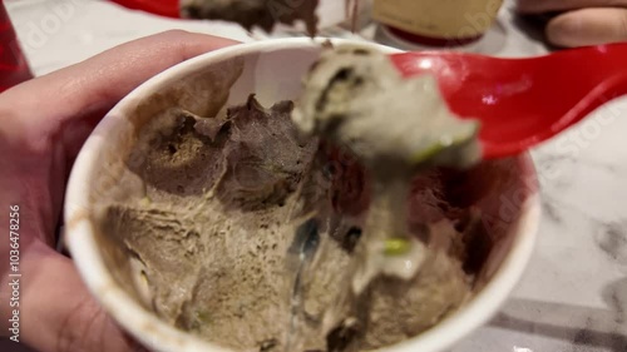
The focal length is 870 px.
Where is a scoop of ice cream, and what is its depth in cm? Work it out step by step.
Location: (383, 112)
Edges: (305, 80), (478, 150)
Size in pixels = sqrt((478 - 305)^2 + (150 - 80)^2) = 187 px
Actual size: about 3.5 cm
Distance from the camera = focal length * actual size / size in pixels = 870 * 3.5 / 187 = 16.3 cm
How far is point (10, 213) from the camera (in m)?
0.20
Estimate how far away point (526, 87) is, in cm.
18.6
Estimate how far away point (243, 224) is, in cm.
20.5
